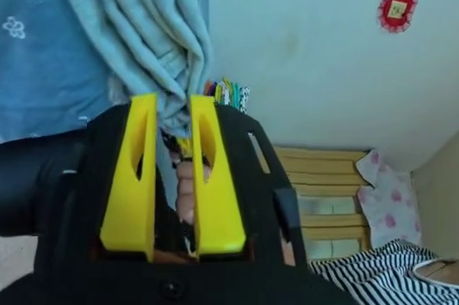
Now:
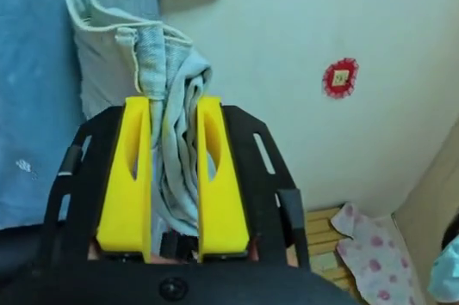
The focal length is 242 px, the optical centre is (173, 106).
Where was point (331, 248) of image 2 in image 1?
[352, 193]
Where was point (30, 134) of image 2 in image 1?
out of view
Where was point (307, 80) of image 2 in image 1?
[361, 4]
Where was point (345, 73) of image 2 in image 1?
[403, 6]
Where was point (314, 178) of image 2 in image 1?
[350, 114]
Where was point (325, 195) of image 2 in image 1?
[355, 136]
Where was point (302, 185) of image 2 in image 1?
[336, 119]
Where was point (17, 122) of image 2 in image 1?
out of view
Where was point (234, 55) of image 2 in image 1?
out of view
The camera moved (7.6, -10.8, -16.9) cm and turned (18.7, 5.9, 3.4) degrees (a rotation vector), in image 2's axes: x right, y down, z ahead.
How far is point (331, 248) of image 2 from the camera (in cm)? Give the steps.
Match in image 1: (352, 193)
Lens distortion: too large to triangulate
Depth by eye ≈ 235.7 cm
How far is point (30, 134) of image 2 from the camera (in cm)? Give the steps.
Match in image 1: out of view, so can't triangulate
Depth by eye ≈ 36.3 cm
